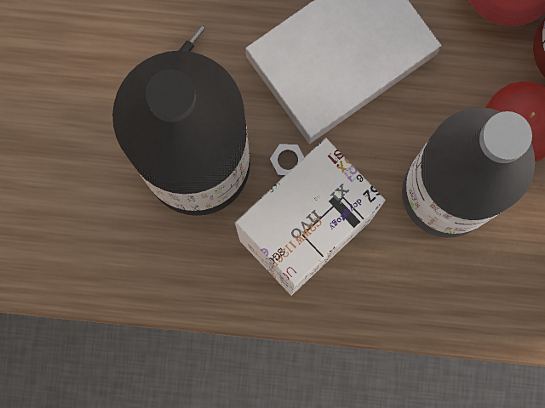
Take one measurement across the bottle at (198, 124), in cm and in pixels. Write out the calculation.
Physical size ≈ 8.5 cm
Edge pixels: (134, 167), (241, 96)
Size in pixels = √((241 - 134)² + (167 - 96)²) = 128 px
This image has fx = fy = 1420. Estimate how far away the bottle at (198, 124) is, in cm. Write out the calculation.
Depth = focal length × physical size / size in pixels = 1420 × 8.5 / 128 = 94.3 cm
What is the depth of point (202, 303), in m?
1.16
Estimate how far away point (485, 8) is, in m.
1.14
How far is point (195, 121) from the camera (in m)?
0.90
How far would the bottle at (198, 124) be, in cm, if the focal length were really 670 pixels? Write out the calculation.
Depth = focal length × physical size / size in pixels = 670 × 8.5 / 128 = 44.5 cm
